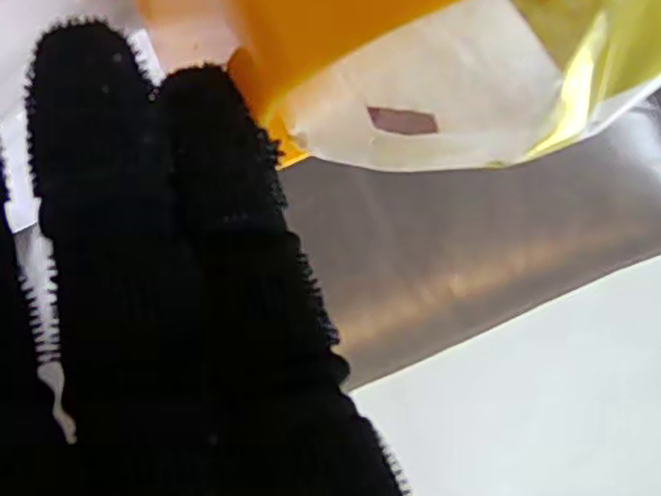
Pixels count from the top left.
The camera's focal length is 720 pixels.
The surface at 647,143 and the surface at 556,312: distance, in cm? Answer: roughly 12.4 cm
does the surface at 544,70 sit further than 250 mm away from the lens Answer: no
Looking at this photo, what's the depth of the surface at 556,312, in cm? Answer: roughly 49.0 cm
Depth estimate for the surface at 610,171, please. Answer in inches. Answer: roughly 19.8 in
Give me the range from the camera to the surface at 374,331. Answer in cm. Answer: roughly 46.2 cm
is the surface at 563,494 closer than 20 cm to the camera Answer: no
